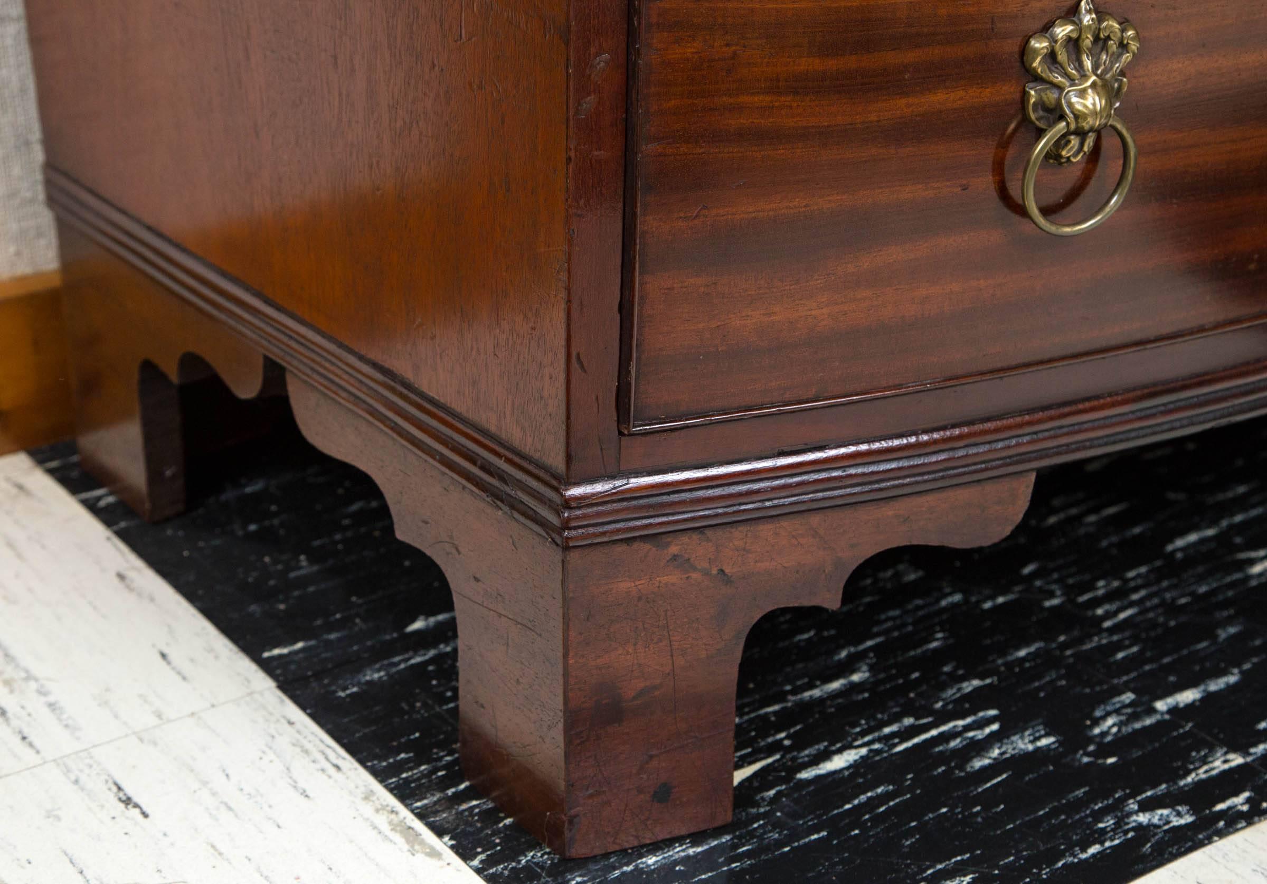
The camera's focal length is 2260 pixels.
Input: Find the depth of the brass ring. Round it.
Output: 93 cm
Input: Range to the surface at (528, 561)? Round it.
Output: 92 cm
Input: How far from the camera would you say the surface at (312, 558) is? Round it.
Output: 119 cm
